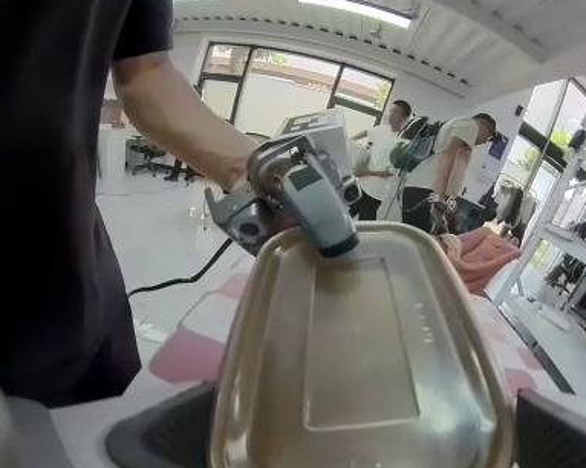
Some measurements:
The surface at (256, 231) is at a depth of 0.2 m.
The surface at (522, 214) is at a depth of 3.3 m.
The surface at (182, 260) is at a depth of 2.0 m.
The surface at (176, 303) is at a depth of 1.5 m.
